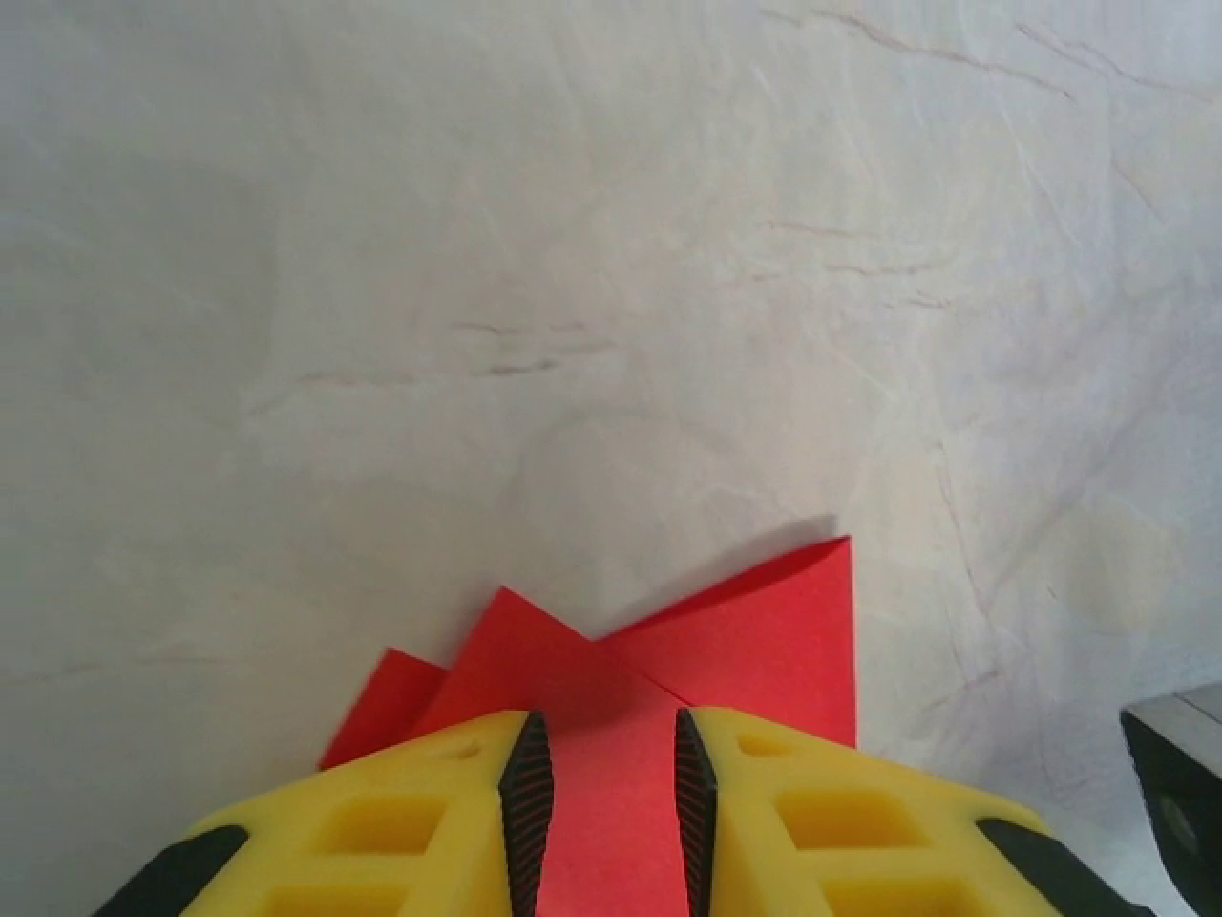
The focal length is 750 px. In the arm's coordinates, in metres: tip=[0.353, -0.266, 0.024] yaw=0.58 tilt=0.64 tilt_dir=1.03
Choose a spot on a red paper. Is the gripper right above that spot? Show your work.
Red paper: at (613, 860)
Where the gripper would land: (583, 726)
Error right in the image ~ 0.006 m
Error up in the image ~ -0.024 m
Image right, in the arm's axes = (cos(yaw), sin(yaw)) = (cos(0.58), sin(0.58)) = (0.836, 0.548)
Image up, in the arm's axes = (-sin(yaw), cos(yaw)) = (-0.548, 0.836)
Move = error right * image right + error up * image up = 0.006 * (0.836, 0.548) + (-0.024) * (-0.548, 0.836) = (0.018, -0.017) m
Target = tip + move = (0.353, -0.266) + (0.018, -0.017) = (0.371, -0.283) m
Distance to move = sqrt(0.018**2 + (-0.017)**2) = 0.025 m
Lined up (within 0.02 m)? 0.025 >= 0.02, so no
